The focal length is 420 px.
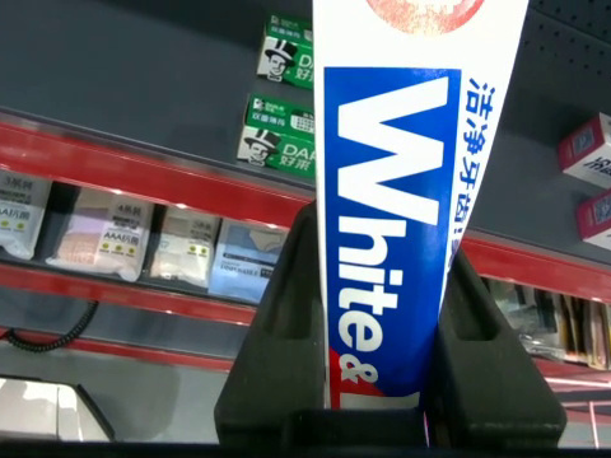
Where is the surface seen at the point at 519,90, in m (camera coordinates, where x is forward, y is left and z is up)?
(0.507, -0.271, 0.175)

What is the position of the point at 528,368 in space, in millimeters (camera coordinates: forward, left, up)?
(73, -41, -25)

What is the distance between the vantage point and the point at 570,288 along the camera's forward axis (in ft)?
1.447

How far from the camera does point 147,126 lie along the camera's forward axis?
338 millimetres

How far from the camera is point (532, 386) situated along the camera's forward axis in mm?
70

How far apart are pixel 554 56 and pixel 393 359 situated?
2.024ft

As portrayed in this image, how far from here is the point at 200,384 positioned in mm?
1091

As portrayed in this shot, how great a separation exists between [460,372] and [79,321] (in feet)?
3.637

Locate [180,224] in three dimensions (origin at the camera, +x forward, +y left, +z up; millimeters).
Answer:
(723, 212, 7)

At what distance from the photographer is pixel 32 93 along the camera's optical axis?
0.323 metres

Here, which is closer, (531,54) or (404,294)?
(404,294)

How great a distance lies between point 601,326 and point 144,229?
94.7 centimetres

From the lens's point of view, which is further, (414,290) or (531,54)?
(531,54)

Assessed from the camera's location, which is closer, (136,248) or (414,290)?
(414,290)

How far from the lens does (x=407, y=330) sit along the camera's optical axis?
0.270ft

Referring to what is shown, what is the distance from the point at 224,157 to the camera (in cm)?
34.6

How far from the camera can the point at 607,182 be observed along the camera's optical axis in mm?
472

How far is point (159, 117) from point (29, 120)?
88 millimetres

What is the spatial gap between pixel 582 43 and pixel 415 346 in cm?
62.6

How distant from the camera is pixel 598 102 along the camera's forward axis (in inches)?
21.62

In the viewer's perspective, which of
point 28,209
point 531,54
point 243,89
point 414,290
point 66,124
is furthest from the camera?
point 28,209

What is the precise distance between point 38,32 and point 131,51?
0.069 m

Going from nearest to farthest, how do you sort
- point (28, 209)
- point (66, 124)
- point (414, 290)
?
point (414, 290) → point (66, 124) → point (28, 209)
